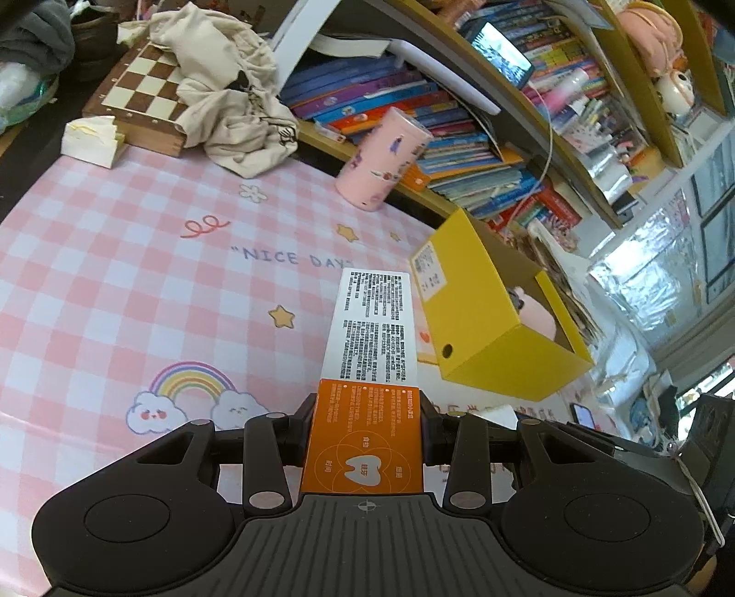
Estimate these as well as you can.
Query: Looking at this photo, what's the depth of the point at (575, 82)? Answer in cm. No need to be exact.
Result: Its depth is about 49 cm.
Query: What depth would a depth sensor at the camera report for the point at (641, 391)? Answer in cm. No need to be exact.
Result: Looks like 222 cm.
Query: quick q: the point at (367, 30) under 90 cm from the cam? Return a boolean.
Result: true
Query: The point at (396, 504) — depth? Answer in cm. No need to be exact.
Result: The camera is 6 cm from the point at (396, 504).
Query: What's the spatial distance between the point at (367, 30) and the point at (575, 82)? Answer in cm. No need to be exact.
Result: Best guess: 45 cm.
